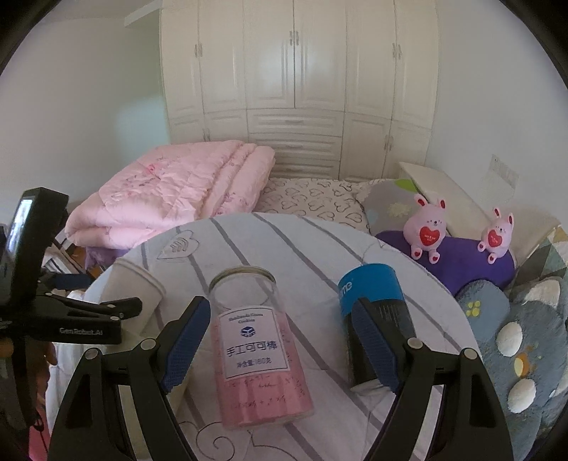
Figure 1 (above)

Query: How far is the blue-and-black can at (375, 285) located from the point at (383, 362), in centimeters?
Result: About 11.2 cm.
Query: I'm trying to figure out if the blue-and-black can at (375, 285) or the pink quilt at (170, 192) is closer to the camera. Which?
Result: The blue-and-black can.
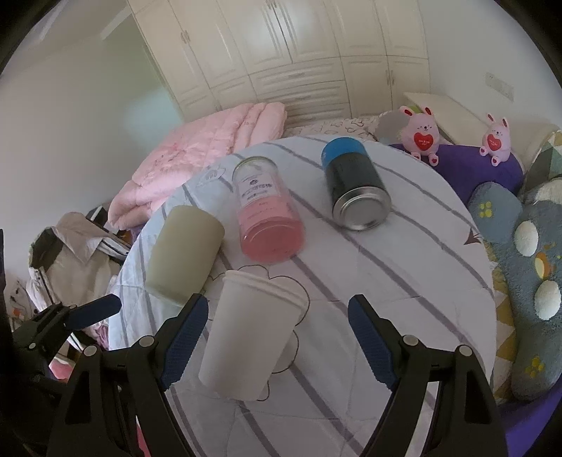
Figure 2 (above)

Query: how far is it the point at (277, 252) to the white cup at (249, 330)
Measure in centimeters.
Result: About 10.4 cm.
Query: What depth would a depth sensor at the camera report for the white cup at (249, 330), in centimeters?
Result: About 13.7 cm.
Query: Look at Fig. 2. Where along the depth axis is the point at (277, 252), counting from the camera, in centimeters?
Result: About 22.7 cm.
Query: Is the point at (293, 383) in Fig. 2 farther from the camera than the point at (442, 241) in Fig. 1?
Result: No.
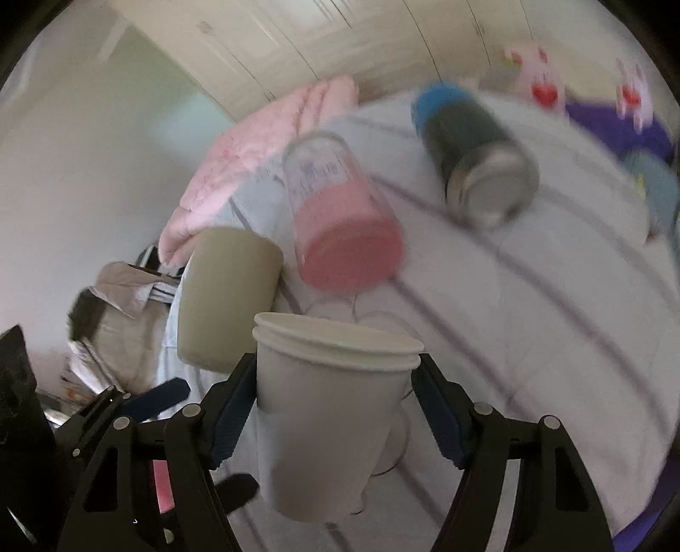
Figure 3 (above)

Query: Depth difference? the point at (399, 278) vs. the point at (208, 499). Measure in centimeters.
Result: About 13.1 cm.
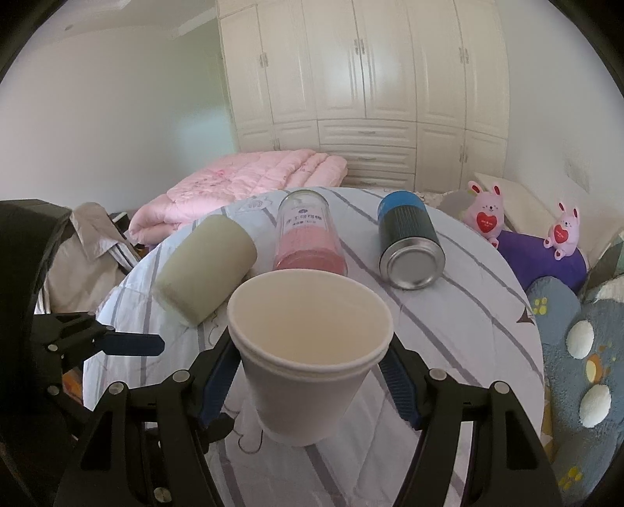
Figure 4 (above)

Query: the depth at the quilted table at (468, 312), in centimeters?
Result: About 18.8 cm.
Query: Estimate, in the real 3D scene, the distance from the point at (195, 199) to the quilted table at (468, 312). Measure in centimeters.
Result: About 102.8 cm.
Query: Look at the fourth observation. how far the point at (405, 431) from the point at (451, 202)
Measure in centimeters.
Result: About 120.5 cm.
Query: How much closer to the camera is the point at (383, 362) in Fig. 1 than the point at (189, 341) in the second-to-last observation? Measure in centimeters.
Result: 9.5 cm.
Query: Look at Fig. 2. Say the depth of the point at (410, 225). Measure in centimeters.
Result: About 21.0 cm.
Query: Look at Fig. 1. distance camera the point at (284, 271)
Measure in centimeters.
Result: About 26.7 cm.
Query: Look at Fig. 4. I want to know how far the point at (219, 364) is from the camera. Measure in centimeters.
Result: About 8.3 cm.
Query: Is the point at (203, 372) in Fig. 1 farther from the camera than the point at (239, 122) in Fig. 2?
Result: No.
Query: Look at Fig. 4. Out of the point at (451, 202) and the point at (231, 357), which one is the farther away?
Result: The point at (451, 202).
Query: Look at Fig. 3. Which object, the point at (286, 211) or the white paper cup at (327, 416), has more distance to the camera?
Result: The point at (286, 211).
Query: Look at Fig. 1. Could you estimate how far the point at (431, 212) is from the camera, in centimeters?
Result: About 42.9 cm.
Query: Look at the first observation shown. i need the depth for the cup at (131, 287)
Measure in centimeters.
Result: About 18.0 cm.
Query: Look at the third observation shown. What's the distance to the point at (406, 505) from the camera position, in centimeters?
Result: About 10.3 cm.
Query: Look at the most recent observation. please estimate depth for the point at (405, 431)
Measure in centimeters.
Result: About 12.2 cm.
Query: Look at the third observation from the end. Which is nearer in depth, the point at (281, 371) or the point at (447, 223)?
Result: The point at (281, 371).
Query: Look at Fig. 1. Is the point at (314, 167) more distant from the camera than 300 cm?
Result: No.
